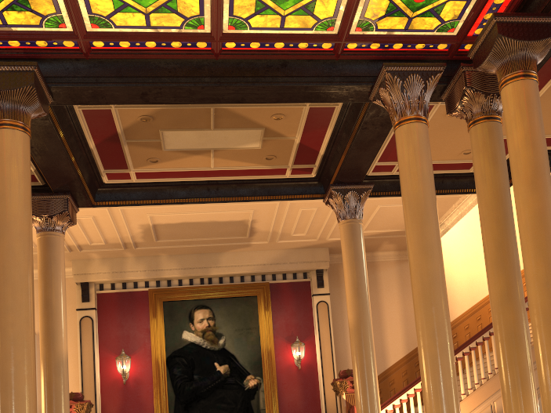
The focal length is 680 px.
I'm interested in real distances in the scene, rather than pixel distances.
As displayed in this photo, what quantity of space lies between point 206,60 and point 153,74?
1.81 ft

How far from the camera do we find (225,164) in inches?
396

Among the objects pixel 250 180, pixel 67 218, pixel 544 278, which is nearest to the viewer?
pixel 544 278

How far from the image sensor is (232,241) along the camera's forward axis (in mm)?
13908

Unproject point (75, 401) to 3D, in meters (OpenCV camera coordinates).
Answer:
(-2.98, 2.92, 10.19)

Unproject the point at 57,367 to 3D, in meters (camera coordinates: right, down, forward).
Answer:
(-2.88, 2.15, 9.12)

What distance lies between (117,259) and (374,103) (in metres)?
7.95

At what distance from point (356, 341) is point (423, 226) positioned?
329cm

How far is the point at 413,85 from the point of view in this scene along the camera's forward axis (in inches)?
287

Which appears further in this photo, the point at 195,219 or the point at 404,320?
the point at 404,320

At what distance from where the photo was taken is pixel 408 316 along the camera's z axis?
15.1 meters

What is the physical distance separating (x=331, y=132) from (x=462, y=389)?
15.9 feet

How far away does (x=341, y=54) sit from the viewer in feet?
24.7

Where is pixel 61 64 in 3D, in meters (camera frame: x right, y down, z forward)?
(-2.09, -1.34, 7.29)

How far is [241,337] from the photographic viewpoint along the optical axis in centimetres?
1435

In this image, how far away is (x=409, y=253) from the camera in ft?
22.6

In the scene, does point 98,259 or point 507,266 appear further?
point 98,259

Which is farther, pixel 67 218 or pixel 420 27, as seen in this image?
pixel 67 218

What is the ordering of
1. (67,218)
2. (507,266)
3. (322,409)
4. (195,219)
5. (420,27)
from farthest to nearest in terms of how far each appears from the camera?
1. (322,409)
2. (195,219)
3. (67,218)
4. (420,27)
5. (507,266)

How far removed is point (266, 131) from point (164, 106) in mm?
1427

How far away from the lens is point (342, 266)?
15.4 m

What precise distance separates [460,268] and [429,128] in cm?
700

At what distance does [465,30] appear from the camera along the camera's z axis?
724 cm
